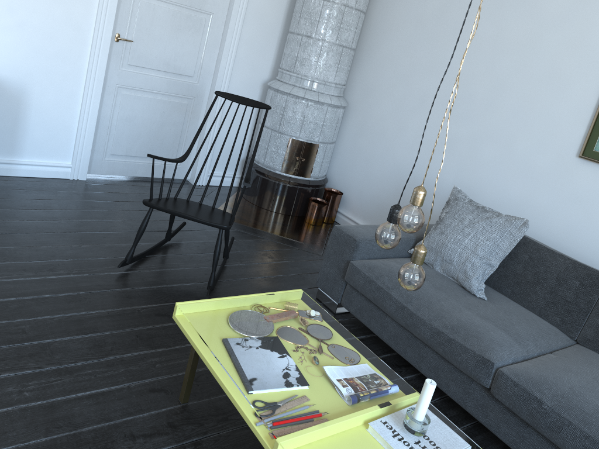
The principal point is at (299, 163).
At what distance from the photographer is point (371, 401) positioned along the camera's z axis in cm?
1097

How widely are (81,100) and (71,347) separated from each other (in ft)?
7.26

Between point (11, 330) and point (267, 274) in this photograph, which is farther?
point (267, 274)

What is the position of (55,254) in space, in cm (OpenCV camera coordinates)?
(-134, 50, 282)

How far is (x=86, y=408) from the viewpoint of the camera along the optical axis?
1836 mm

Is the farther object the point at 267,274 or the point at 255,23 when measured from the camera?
the point at 255,23

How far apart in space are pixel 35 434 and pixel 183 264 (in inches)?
57.1

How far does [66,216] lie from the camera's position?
10.9 ft

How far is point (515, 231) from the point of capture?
2.84 meters

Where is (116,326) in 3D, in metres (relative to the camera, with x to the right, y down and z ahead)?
(-0.83, 0.74, 2.34)

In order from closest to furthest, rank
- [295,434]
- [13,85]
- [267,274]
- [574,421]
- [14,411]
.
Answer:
[14,411], [574,421], [267,274], [13,85], [295,434]

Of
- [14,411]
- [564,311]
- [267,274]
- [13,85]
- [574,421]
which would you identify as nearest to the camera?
[14,411]

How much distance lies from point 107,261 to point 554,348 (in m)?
2.37

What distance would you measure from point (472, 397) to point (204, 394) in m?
1.16

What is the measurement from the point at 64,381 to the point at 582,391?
203 cm

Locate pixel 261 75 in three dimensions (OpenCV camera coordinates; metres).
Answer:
(-0.35, -0.79, 4.67)

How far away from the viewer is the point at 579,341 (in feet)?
8.51

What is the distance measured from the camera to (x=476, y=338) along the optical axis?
232cm

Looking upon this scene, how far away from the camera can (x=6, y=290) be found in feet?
7.84

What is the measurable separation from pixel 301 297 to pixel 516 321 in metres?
10.1

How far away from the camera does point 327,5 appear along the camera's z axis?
13.6 ft

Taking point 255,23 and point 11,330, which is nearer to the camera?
point 11,330

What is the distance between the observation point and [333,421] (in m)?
5.73
